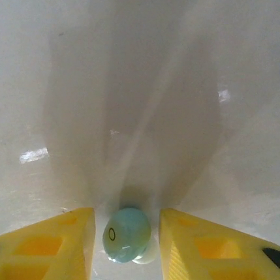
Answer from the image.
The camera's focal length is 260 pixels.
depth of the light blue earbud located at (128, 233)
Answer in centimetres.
approx. 8.2 cm
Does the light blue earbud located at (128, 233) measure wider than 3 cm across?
no
